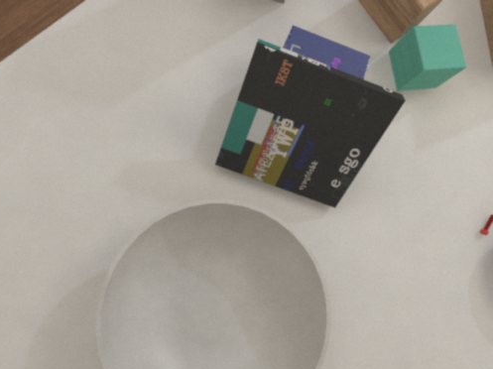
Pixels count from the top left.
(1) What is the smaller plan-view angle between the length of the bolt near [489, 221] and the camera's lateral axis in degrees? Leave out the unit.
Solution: 54
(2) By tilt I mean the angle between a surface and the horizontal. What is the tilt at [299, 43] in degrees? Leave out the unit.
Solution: 0
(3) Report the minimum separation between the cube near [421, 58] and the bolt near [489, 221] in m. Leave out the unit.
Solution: 0.127
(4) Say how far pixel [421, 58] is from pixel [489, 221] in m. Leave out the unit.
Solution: 0.158
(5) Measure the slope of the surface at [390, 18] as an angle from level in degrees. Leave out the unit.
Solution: 90
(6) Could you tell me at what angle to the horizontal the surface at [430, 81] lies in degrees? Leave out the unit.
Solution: 90
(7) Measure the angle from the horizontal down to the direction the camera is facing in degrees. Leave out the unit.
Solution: 76
